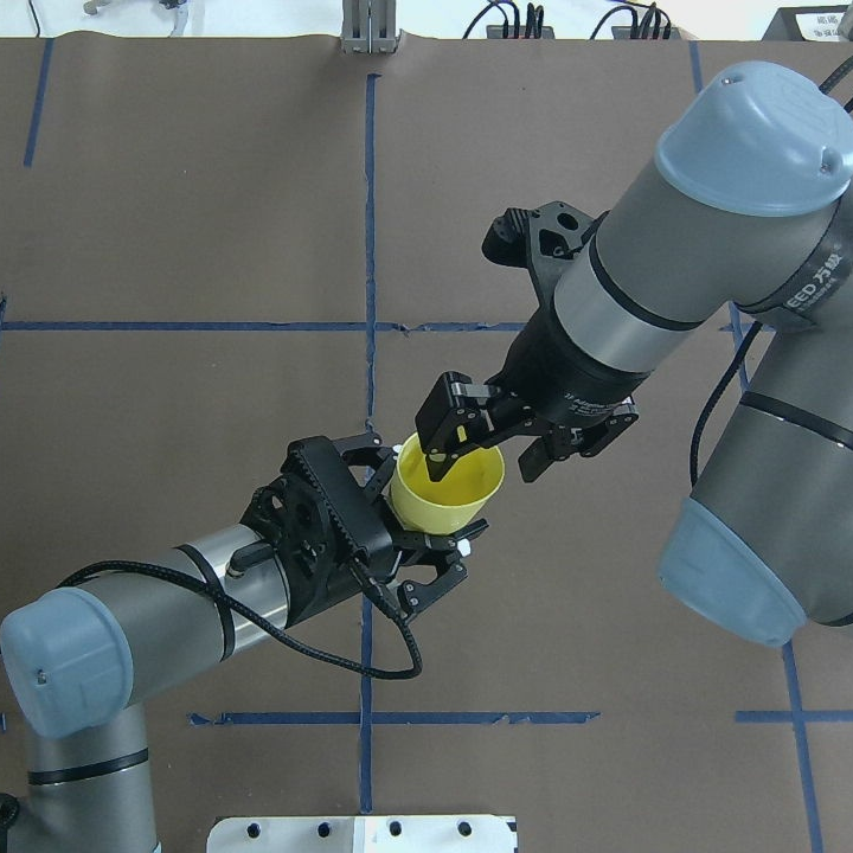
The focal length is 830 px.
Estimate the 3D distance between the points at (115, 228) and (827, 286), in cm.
77.2
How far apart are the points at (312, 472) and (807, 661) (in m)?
0.56
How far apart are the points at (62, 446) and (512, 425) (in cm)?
51.9
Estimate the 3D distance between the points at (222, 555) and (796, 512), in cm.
31.1
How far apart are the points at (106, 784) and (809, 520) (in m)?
0.43
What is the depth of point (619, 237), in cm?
41.4
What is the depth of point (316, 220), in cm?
94.3
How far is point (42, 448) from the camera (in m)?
0.84
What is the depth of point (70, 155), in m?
0.97
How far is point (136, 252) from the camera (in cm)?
93.2
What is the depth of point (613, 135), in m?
0.99
